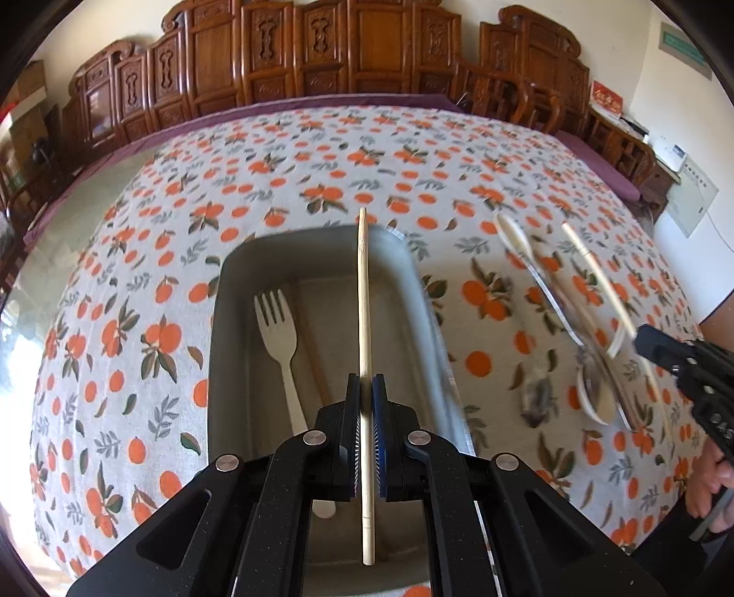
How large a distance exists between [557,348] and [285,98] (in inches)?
49.97

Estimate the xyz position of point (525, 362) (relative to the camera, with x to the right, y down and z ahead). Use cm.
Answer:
(12.5, 3.9, 19.4)

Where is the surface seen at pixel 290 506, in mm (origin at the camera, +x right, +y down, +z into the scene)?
(-17, 44, 52)

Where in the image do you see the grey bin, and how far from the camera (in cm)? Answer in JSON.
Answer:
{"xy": [229, 348], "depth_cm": 15.5}

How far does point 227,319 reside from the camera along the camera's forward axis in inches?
6.28

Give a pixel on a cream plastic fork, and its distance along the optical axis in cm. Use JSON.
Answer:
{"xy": [278, 340], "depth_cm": 18.9}

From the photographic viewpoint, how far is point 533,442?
0.160 m

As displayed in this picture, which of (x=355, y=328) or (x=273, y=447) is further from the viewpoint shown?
(x=355, y=328)

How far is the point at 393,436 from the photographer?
3.21 inches

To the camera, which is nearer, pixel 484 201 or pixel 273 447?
pixel 273 447

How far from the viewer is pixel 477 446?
0.527ft

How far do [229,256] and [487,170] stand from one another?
0.372 meters

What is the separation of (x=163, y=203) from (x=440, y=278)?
14.70 inches

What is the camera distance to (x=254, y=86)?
2.717 feet

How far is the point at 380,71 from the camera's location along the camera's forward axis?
2.794ft

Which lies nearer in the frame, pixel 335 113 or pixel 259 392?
pixel 259 392

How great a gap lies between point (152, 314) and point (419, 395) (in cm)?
23.7

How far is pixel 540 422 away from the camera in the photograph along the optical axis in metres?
0.168

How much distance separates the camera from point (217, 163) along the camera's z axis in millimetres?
349

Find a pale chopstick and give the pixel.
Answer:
(364,321)
